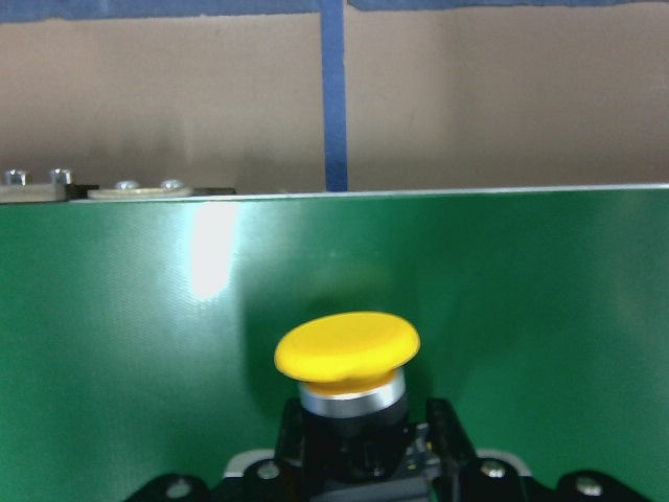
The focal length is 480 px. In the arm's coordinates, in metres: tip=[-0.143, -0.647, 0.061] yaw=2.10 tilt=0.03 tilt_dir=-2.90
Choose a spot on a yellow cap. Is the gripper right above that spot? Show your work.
Yellow cap: at (347, 350)
Going straight down, the gripper lands at: (374, 426)
Offset right in the picture ≈ -0.009 m
Offset up in the picture ≈ 0.034 m
Picture right, in the arm's axes = (cos(yaw), sin(yaw)) = (cos(2.10), sin(2.10)) = (-0.505, 0.863)
Picture up, in the arm's axes = (-sin(yaw), cos(yaw)) = (-0.863, -0.505)
Move = offset right × picture right + offset up × picture up = -0.009 × (-0.505, 0.863) + 0.034 × (-0.863, -0.505) = (-0.025, -0.025) m
New position = tip + move = (-0.143, -0.647) + (-0.025, -0.025) = (-0.168, -0.672) m
Distance to move = √((-0.025)² + (-0.025)²) = 0.035 m
Lined up (within 0.02 m)? 0.035 ≥ 0.02, so no
